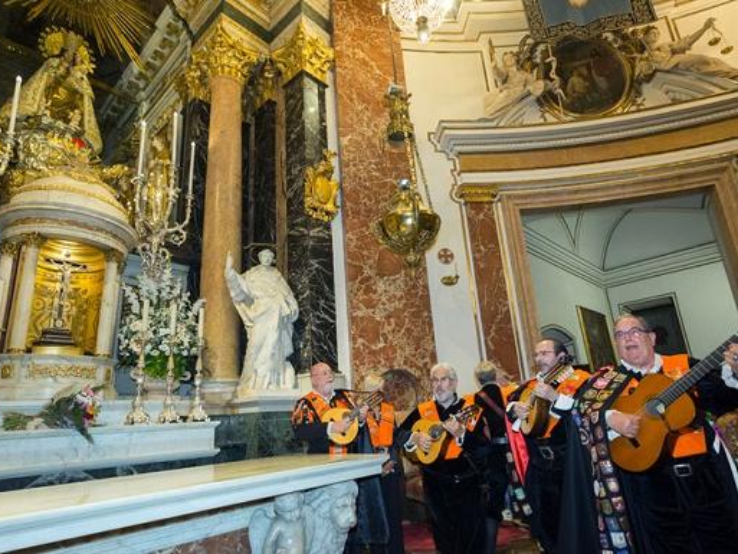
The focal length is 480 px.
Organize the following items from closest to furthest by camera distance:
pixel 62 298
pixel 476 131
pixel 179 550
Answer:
pixel 179 550 → pixel 62 298 → pixel 476 131

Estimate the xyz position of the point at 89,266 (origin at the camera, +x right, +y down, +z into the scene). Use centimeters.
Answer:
(-347, -13, 586)

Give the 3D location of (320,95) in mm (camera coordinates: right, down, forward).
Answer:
(-734, -2703, 7106)

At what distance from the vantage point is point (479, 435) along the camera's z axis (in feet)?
12.2

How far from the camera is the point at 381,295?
6.49 metres

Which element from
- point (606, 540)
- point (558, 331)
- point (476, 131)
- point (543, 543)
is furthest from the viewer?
point (558, 331)

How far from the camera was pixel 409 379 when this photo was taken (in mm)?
6362

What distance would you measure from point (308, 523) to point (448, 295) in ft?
17.0

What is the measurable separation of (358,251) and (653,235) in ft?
32.6

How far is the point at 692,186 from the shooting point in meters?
7.47

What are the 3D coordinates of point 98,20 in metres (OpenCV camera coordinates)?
(-4.74, -4.49, 8.26)

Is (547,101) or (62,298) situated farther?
(547,101)

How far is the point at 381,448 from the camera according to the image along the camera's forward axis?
3951 mm

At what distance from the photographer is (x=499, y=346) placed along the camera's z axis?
22.8ft

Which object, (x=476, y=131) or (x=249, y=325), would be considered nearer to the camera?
(x=249, y=325)

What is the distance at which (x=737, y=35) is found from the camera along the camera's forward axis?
7878 mm

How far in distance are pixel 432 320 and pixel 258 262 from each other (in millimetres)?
2616

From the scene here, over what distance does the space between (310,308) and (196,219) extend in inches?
103

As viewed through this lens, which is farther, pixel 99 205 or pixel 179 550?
pixel 99 205

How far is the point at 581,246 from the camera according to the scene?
12901 millimetres

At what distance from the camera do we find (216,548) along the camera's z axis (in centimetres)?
201

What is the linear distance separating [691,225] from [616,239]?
5.66 feet

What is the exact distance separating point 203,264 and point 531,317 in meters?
4.78
